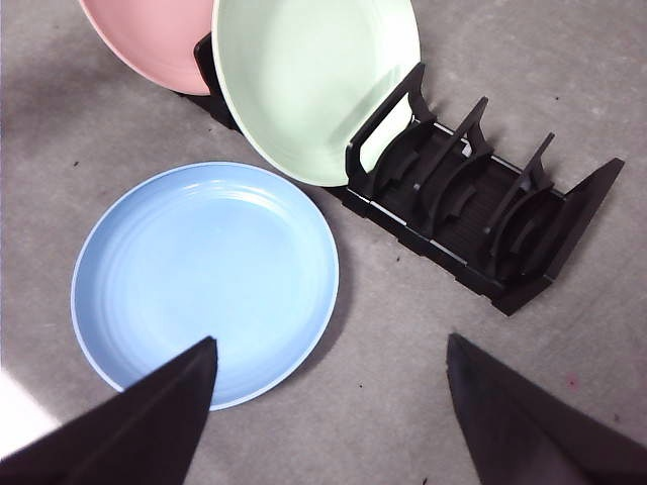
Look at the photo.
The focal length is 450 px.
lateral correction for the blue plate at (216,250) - left
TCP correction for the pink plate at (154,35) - left 0.154 m, up 0.094 m
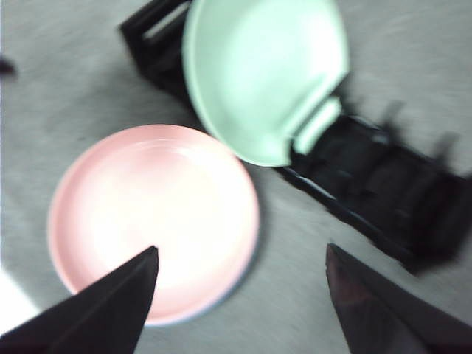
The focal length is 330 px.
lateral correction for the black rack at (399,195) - right
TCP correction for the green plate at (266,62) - right 0.025 m, up 0.057 m
